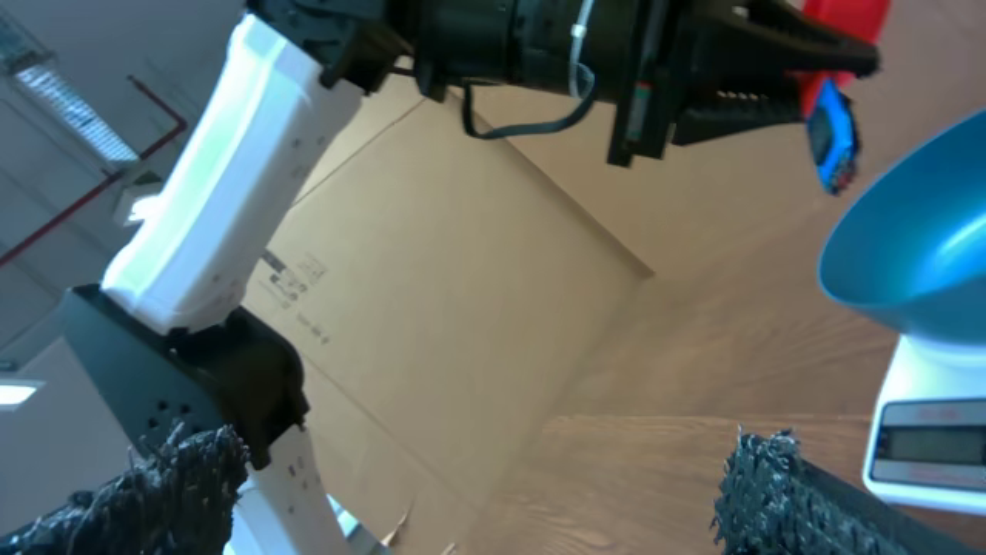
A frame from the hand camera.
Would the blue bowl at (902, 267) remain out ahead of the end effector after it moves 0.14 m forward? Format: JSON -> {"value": true}
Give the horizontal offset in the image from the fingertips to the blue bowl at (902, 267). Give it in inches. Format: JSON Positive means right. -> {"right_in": 11.8}
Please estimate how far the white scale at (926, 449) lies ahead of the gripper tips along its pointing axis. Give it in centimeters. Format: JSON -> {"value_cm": 15.5}
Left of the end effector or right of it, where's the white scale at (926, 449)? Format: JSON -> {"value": "right"}
